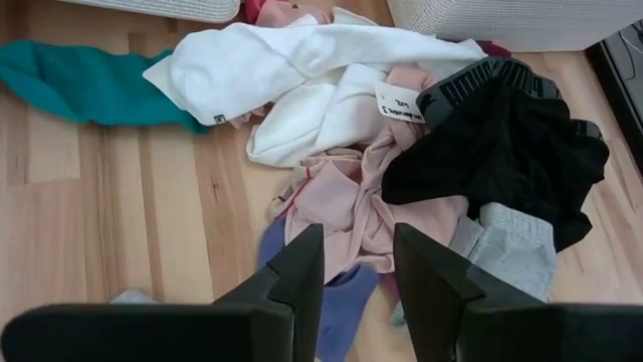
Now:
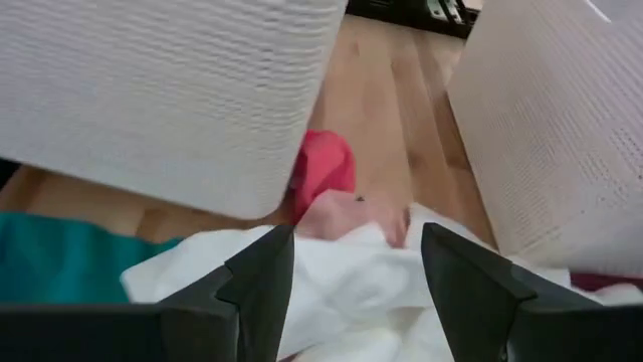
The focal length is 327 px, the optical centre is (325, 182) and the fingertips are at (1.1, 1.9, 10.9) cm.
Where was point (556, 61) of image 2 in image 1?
out of view
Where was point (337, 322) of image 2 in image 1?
[298, 76]
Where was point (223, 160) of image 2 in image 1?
out of view
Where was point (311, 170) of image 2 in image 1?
out of view
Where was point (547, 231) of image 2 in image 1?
[424, 9]
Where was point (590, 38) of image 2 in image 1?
out of view
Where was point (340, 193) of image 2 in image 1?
[280, 2]
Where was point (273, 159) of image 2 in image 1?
out of view
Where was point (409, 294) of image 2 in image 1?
[337, 56]
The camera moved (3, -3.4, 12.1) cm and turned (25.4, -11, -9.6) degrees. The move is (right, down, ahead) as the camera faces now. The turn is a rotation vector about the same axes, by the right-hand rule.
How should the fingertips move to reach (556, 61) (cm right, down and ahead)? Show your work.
In image 1: out of view, so can't triangulate
Depth ≈ 23.1 cm
Right of the camera ≈ 16.5 cm
Down from the camera ≈ -8.6 cm
From the fingertips = (right, down, depth) − fingertips = (16.5, -8.6, 23.1) − (1.1, 1.9, 10.9) = (15.4, -10.5, 12.2) cm
Is that point where the fingertips would close? no
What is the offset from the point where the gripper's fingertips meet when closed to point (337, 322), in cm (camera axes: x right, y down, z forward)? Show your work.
In image 1: (298, 76)
Lens distortion: small
Without the rotation = (298, 76) rotated by (-25.4, 11, 9.6) degrees = (367, 227)
Disparity in y = 227 − 322 = -95 px
Pixels from centre = 227 − 182 = 45 px
Depth = (focal length × move down − pixels from centre × move ahead) ÷ disparity = (327 × (-3.4) − 45 × 12.1) ÷ (-95) = (-1111.8 − 544.5) ÷ (-95) = -1656.3 ÷ (-95) = 17.4 cm
Right of the camera = (x − centre x) × depth ÷ focal length = (337 − 325) × 17.4 ÷ 327 = 0.6 cm
Down from the camera = (y − centre y) × depth ÷ focal length = (322 − 182) × 17.4 ÷ 327 = 7.4 cm
From the fingertips = (right, down, depth) − fingertips = (0.6, 7.4, 17.4) − (1.1, 1.9, 10.9) = (-0.5, 5.5, 6.5) cm
Is that point where the fingertips would close? no
